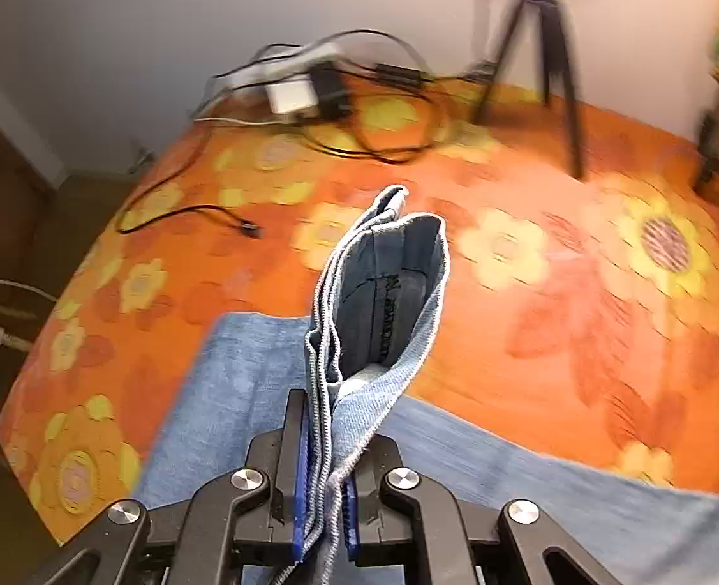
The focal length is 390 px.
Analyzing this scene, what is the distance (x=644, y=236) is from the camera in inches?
10.80

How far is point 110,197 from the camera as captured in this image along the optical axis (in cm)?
105.6

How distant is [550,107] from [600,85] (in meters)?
0.07

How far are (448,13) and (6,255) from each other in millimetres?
1589

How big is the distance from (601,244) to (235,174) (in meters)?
0.38

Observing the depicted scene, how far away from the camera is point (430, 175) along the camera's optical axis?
13.65 inches

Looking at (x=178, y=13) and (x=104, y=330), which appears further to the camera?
(x=178, y=13)

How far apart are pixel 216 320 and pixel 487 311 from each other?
21.4 cm

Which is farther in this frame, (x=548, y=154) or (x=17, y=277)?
(x=17, y=277)

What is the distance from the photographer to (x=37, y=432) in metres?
0.30

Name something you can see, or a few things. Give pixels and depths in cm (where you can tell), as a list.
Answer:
- pants (378, 308)
- bedspread (601, 296): 25.9 cm
- white power strip (317, 59): 40.0 cm
- black tripod (544, 27): 24.1 cm

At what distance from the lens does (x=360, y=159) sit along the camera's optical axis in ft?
1.24

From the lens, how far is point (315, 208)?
0.36 meters

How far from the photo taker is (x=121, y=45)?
53.3 cm

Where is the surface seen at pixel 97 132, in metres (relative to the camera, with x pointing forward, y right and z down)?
(0.862, -0.716, -0.460)

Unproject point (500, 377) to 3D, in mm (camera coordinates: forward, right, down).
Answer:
(248, 95, 55)

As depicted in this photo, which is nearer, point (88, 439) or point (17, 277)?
point (88, 439)

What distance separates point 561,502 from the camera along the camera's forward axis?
7.21 inches
